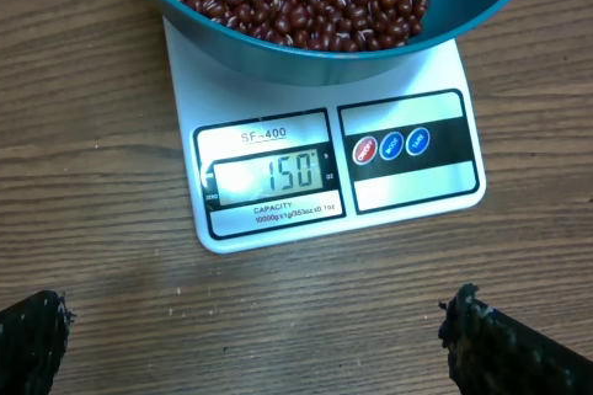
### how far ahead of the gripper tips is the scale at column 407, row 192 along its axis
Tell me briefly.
Something like 10.9 centimetres.

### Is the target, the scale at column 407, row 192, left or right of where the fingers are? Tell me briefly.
Right, that's it.

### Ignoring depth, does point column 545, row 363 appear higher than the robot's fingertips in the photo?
No.

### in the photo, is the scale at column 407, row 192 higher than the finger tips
Yes.

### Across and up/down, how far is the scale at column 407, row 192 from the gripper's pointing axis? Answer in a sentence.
It's 7.5 centimetres to the right and 2.6 centimetres down in the gripper's frame.

